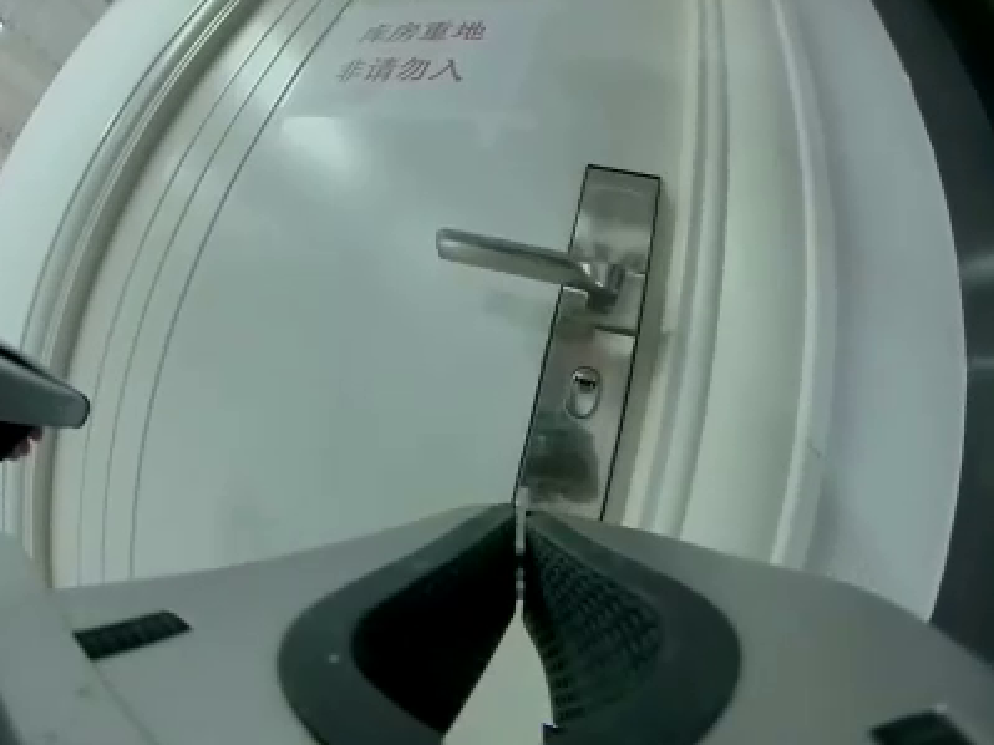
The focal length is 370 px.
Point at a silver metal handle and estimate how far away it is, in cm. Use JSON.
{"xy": [596, 277], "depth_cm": 24.9}
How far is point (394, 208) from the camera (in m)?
0.352
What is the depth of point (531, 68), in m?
0.388
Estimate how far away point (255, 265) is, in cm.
35.1
